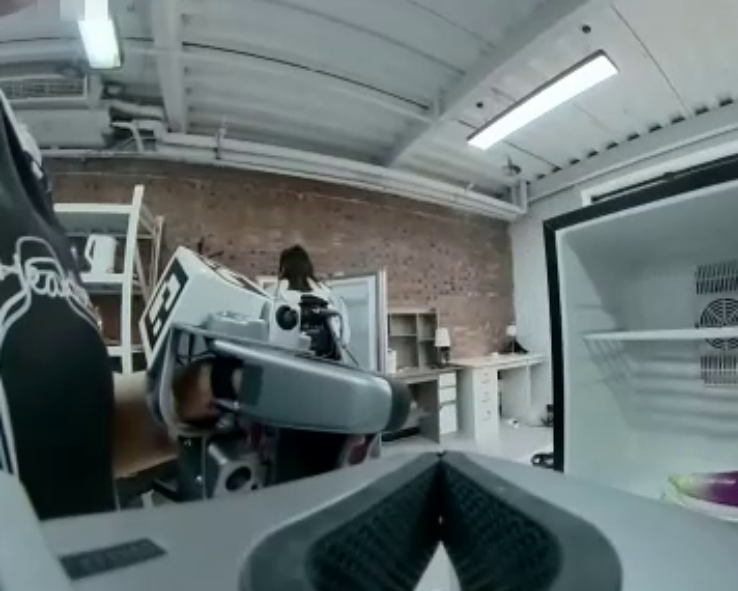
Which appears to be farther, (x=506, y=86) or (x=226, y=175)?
(x=226, y=175)

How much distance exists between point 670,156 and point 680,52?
3.999 ft

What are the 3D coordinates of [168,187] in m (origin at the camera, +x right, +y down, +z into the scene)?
(-1.742, -0.905, 2.535)

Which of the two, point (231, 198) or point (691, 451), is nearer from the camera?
point (691, 451)

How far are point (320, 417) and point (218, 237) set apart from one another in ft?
9.46

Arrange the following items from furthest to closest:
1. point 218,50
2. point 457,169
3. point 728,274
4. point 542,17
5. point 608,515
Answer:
point 457,169
point 218,50
point 542,17
point 728,274
point 608,515

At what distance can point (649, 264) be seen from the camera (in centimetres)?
41.1

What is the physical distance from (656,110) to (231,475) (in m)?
3.46

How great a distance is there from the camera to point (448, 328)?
11.198 ft

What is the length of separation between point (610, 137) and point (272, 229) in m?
3.38

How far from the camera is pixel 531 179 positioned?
345.5 centimetres

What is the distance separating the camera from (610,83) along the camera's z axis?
1685 millimetres

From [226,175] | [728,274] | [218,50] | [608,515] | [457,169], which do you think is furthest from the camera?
[457,169]

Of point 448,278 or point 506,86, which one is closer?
point 506,86

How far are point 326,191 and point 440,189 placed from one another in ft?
3.81

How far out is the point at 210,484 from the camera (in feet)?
0.56

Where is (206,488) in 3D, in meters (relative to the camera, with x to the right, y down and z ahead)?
(-0.104, 0.114, 0.171)

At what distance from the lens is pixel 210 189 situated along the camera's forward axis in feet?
8.74

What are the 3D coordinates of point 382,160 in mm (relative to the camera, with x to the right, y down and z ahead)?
(101, -1375, 3098)

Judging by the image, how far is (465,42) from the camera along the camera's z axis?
1.68 metres

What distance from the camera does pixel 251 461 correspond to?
17.2 centimetres

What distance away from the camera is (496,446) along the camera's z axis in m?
2.52

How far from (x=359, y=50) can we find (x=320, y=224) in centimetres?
154.9
